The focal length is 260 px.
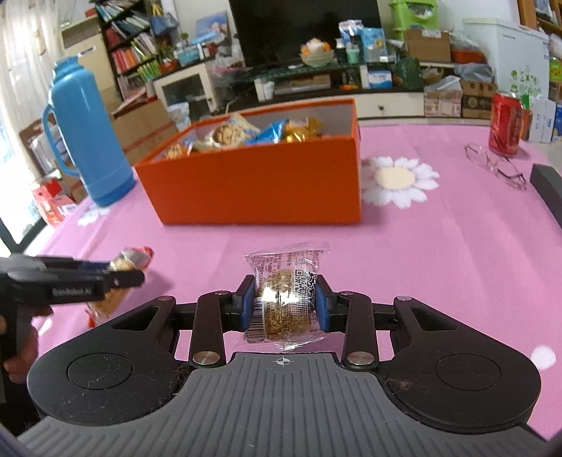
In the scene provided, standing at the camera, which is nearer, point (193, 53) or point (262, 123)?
point (262, 123)

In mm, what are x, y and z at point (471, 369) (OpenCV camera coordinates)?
(45, 36, 44)

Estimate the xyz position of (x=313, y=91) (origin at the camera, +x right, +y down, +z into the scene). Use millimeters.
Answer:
(170, -797, 1491)

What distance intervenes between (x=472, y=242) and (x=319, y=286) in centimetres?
21.2

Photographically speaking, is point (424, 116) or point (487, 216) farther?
point (424, 116)

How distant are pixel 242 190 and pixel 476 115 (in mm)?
1731

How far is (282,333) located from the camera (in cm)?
12.0

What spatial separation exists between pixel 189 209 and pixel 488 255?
0.360m

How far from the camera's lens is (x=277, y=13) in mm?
1401

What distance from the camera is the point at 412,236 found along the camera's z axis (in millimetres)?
256

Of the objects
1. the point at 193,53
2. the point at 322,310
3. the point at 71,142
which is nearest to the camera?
the point at 322,310

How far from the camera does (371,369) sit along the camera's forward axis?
0.054 meters

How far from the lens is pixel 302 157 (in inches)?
9.78

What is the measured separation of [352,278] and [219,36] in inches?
85.92

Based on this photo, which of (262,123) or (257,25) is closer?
(262,123)

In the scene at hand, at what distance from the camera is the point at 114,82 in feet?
6.080

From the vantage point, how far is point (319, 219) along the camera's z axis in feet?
0.960

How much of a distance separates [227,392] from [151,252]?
247 mm

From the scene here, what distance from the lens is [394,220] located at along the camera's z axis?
0.281 m

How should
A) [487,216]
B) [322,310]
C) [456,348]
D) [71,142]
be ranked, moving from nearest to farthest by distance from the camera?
[456,348] < [322,310] < [487,216] < [71,142]

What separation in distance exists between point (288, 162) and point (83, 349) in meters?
0.234

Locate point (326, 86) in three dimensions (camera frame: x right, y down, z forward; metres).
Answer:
(0.250, -0.836, 1.482)

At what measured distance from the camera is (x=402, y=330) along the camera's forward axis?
0.239ft
